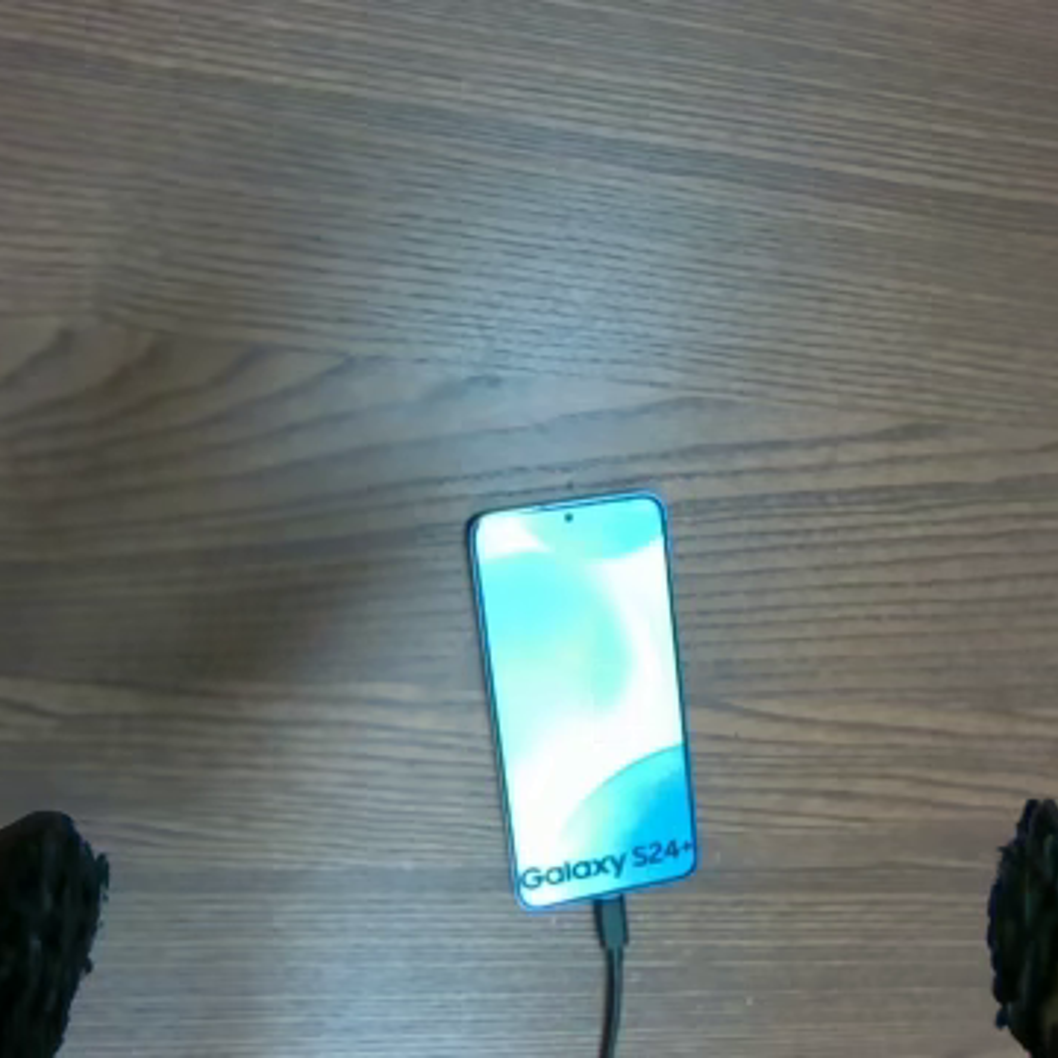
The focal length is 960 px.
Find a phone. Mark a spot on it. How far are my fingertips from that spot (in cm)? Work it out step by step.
Where the fingertips would meet: at (545, 869), depth: about 9.5 cm
Phone: at (571, 571), depth: about 36.2 cm
Forward = object depth - fingertip depth = 36.2 - 9.5 = 26.7 cm
Right of the fingertips: about 0.7 cm
Down from the fingertips: about -1.9 cm
Total distance = sqrt(forward^2 + right^2 + down^2) = sqrt(26.7^2 + 0.7^2 + (-1.9)^2) = 26.8 cm
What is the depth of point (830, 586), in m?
0.395
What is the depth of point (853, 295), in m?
0.382
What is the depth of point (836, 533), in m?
0.393
